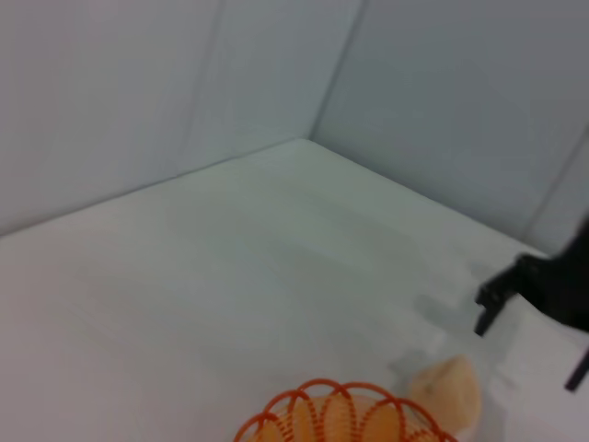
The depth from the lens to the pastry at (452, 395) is 42.9 cm.
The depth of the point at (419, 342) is 54.1 cm.
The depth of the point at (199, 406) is 38.0 cm.
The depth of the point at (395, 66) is 89.4 cm.
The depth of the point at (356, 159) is 96.5 cm.
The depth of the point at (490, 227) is 90.2 cm.
